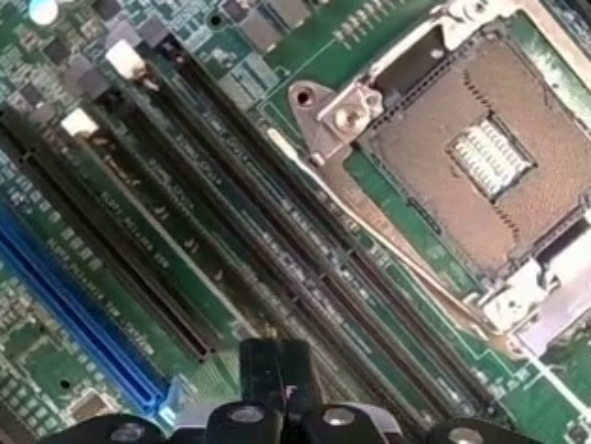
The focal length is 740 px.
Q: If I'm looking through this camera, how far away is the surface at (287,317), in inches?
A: ~8.5 inches
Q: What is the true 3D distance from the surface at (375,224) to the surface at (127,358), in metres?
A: ~0.079 metres
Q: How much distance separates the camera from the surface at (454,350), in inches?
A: ~8.7 inches
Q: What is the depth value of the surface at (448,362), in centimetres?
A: ~21.9 centimetres
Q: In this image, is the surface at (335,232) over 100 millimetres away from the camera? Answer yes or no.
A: yes
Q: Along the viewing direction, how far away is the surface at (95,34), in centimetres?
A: ~20.0 centimetres
